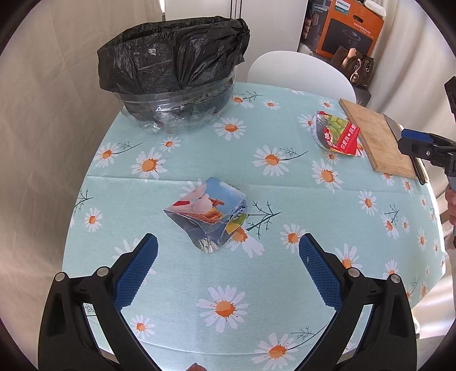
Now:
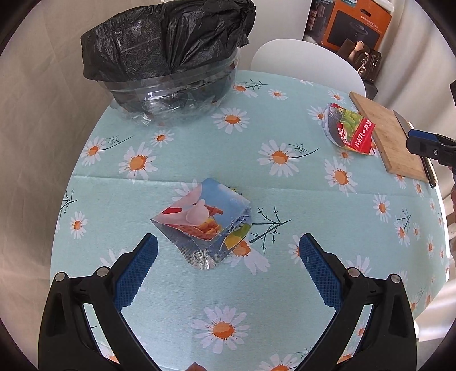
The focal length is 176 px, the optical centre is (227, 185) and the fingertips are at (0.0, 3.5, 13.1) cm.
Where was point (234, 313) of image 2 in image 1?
[234, 292]
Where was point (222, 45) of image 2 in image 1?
[222, 66]
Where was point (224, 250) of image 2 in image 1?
[225, 236]
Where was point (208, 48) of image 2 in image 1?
[210, 68]
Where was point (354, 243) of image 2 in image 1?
[341, 233]
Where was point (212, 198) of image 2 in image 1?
[214, 193]
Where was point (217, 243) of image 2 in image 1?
[219, 230]
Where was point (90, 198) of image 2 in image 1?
[104, 196]
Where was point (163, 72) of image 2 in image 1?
[173, 89]
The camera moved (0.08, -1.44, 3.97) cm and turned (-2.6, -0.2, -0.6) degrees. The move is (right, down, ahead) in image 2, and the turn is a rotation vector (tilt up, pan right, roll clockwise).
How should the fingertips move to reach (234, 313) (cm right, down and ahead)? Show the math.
Match in image 1: (234, 292)
Lens distortion: too large to triangulate
Estimated depth ~ 15.0 cm
Right of the camera ~ 0.7 cm
Down from the camera ~ 13.5 cm
From the fingertips = (right, down, depth) - fingertips = (0.7, 13.5, 15.0) - (0.0, 3.5, 13.1) = (0.7, 10.0, 1.9) cm
Between the fingers? no
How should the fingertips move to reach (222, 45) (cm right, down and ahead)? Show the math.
Match in image 1: (222, 66)
Lens distortion: too large to triangulate
Estimated depth ~ 13.9 cm
Right of the camera ~ -0.5 cm
Down from the camera ~ -14.4 cm
From the fingertips = (right, down, depth) - fingertips = (-0.5, -14.4, 13.9) - (0.0, 3.5, 13.1) = (-0.5, -17.9, 0.8) cm
Between the fingers? no
